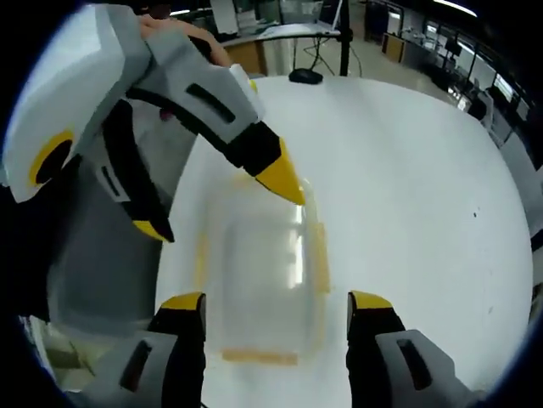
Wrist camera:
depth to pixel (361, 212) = 9.0 in.
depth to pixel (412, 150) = 10.6 in.
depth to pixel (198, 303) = 3.3 in.
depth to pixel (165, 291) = 8.2 in.
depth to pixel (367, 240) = 8.3 in.
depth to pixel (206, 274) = 8.5 in.
